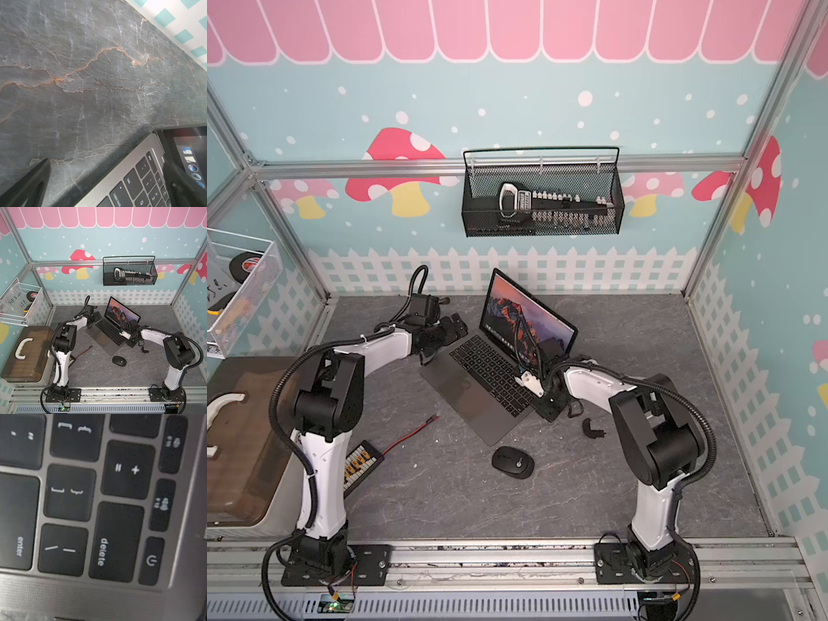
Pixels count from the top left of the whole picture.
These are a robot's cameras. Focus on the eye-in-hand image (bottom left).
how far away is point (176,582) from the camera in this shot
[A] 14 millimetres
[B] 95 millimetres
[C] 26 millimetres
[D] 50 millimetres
[B]
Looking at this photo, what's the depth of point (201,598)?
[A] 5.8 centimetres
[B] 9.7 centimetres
[B]
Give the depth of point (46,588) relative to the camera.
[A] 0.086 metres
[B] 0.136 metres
[A]
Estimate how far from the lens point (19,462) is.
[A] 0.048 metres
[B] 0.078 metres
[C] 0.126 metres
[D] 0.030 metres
[B]
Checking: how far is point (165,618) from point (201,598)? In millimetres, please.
16 millimetres
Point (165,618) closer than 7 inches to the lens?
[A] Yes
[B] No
[A]
